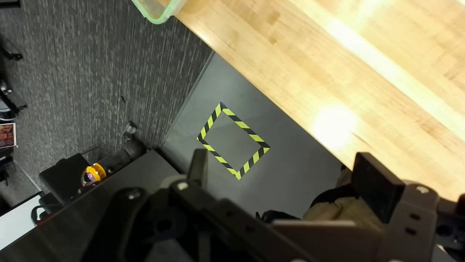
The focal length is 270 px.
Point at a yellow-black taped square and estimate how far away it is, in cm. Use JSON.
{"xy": [249, 129], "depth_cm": 192.1}
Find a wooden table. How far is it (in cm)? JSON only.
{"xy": [290, 54], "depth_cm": 51.8}
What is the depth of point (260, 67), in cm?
56.5
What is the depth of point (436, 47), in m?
0.398
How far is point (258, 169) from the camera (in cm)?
204.9
